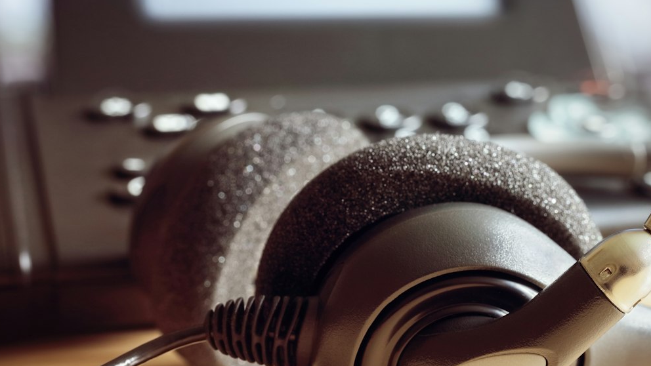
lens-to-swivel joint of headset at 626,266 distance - 8.3in.
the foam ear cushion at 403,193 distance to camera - 8.9in.
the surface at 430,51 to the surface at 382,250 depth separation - 7.5in.
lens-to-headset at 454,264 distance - 8.5in.
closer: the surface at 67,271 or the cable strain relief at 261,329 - The cable strain relief at 261,329.
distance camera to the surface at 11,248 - 11.6in.
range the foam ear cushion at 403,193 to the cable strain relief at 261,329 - 1.2in.
